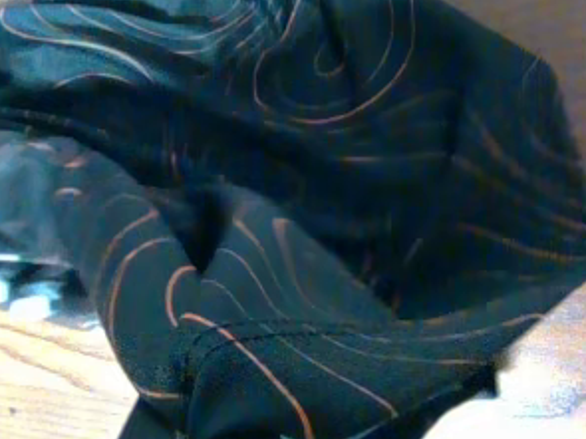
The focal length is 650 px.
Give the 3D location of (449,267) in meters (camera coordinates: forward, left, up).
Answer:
(0.278, -0.062, -0.019)

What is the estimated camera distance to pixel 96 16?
1.080 feet

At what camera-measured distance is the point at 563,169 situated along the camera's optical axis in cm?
26.8

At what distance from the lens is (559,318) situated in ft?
0.905

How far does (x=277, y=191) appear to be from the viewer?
29.8cm

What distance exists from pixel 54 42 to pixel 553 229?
0.262 meters

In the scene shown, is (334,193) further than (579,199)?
Yes

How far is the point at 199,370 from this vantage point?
8.9 centimetres

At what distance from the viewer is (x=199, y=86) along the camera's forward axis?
310 millimetres

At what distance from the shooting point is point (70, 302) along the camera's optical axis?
0.353 meters

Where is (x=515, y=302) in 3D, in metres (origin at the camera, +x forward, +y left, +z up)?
(0.270, -0.085, -0.032)

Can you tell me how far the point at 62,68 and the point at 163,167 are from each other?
0.089 meters

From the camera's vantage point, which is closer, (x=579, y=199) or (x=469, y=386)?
(x=579, y=199)

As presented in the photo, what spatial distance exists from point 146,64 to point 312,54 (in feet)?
0.287

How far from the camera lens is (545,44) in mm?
272

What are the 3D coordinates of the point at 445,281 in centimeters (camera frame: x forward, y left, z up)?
(27.8, -6.1, -2.5)

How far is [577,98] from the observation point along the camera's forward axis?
26.9 cm

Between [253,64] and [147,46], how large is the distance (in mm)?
60

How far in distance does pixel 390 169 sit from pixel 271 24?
0.088 m

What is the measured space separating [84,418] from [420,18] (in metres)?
0.276
